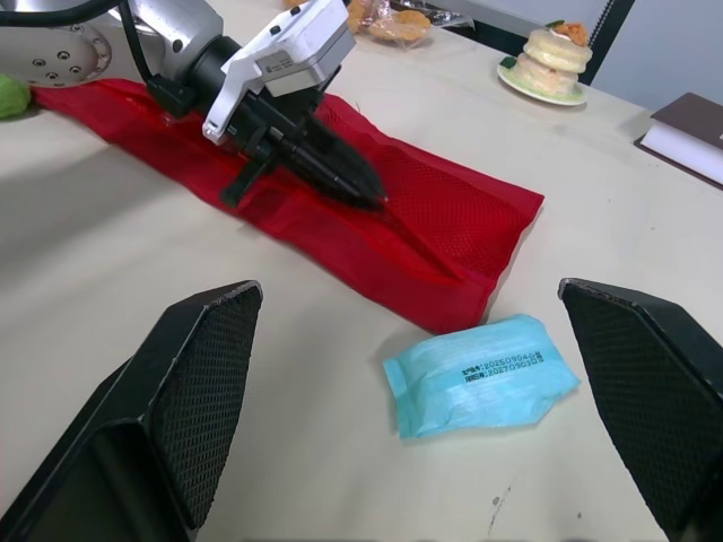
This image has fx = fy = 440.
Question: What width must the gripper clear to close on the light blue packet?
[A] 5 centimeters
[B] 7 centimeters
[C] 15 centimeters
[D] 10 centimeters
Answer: A

